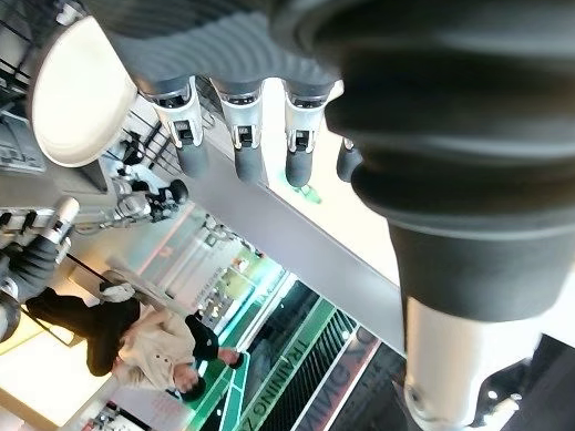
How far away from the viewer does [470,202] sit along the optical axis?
6.2 cm

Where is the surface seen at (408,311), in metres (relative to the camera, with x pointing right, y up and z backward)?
(0.032, -0.026, -0.092)

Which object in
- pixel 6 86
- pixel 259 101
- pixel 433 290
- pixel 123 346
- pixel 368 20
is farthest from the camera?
pixel 123 346

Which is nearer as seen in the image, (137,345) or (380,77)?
(380,77)

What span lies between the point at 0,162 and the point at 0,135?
43mm

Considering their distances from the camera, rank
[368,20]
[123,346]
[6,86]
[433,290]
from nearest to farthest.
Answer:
[368,20]
[433,290]
[6,86]
[123,346]

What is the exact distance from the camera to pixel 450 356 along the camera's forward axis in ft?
0.284

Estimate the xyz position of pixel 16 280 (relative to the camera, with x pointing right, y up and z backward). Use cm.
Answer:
(-28.9, -7.0, -35.6)

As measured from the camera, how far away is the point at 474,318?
78 millimetres

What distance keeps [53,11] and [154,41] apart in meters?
0.519

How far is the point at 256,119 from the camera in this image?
16.1 cm

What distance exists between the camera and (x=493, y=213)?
2.37 inches

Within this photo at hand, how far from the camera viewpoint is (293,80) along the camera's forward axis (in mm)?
106

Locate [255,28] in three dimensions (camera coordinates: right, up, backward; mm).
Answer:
(-7, 39, -79)

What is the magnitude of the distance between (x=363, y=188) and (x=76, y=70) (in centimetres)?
51.8

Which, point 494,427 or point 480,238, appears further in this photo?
point 494,427

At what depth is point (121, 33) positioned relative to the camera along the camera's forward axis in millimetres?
82

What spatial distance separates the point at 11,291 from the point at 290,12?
0.400m

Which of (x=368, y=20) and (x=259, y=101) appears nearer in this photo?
(x=368, y=20)

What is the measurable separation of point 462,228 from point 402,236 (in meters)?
0.016

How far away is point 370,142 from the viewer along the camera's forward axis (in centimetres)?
6.7

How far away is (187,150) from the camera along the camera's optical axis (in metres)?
0.159

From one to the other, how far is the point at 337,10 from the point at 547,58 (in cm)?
2.9
